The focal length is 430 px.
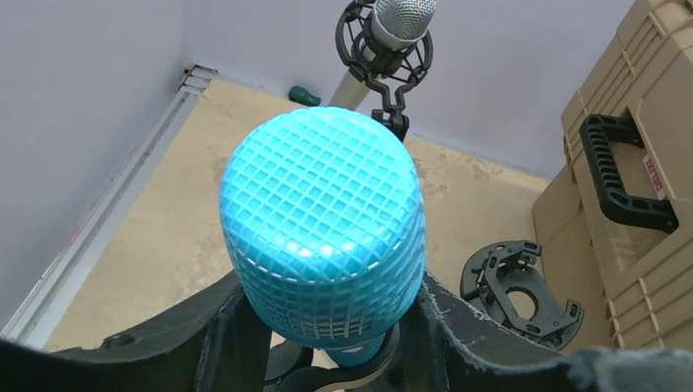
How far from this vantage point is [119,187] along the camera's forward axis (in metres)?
0.609

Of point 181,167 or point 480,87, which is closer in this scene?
point 181,167

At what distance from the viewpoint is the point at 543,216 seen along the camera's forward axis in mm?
705

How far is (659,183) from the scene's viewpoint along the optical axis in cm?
37.8

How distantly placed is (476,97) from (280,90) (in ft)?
1.172

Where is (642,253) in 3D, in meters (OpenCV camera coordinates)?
(0.286, 0.055, 0.398)

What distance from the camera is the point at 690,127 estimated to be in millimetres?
356

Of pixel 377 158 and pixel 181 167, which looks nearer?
pixel 377 158

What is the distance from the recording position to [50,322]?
46.8 cm

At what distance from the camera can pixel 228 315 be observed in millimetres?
89

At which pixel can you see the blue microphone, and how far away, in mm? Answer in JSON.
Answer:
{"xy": [323, 216], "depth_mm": 70}

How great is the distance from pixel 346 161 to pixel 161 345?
43mm

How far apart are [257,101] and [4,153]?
0.405m

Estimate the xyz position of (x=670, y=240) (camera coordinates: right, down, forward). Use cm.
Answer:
(27.5, 3.8, 34.7)

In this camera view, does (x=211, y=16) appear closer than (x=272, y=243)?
No

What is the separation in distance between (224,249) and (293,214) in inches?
20.56

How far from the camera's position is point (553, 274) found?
2.069 feet

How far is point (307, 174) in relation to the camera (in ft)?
0.244
